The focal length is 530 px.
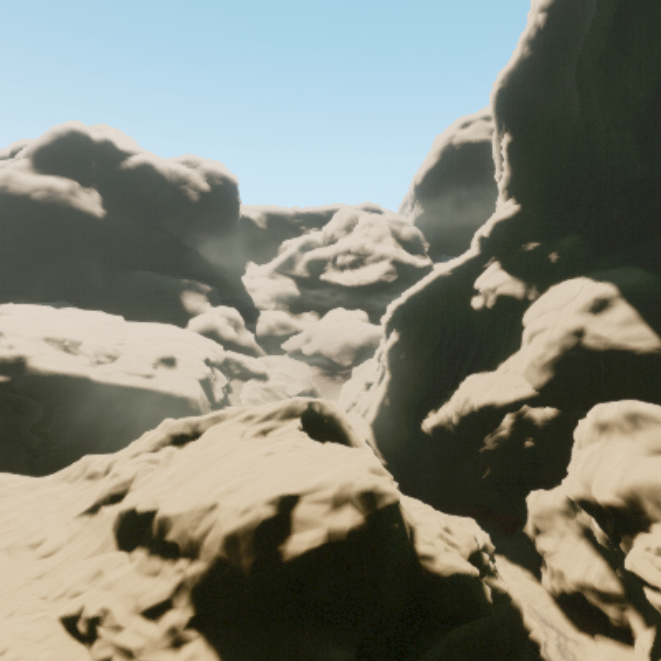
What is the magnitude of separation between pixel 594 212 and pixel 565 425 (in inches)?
732

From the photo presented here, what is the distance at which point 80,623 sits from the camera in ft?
43.5

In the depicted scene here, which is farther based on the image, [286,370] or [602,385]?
[286,370]

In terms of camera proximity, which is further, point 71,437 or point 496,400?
point 71,437

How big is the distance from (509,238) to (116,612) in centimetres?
4016

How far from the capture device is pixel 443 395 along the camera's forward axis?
42.1 m

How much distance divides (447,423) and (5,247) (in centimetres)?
6573

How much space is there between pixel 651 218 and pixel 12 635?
4389cm

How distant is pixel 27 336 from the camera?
158ft

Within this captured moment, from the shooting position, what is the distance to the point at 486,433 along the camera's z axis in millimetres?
35942

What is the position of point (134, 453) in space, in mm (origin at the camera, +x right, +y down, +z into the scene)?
(-7171, 4667, 19574)

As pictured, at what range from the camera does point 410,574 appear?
473 inches

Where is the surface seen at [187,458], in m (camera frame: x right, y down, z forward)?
(-4.85, 4.50, 18.05)

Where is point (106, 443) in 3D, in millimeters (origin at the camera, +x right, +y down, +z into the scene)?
(-18693, 9815, 44853)

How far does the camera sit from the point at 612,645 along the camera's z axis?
2204 cm

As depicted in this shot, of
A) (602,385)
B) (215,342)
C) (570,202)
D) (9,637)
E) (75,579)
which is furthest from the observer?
(215,342)

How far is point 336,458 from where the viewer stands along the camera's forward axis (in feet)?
45.3

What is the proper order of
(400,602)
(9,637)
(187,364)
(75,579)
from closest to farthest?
(400,602) < (9,637) < (75,579) < (187,364)

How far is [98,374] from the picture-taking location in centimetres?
4655

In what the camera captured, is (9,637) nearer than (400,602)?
No

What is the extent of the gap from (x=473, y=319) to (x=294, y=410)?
27163 millimetres

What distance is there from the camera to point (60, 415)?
4457 cm

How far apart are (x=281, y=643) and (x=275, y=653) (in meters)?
0.24
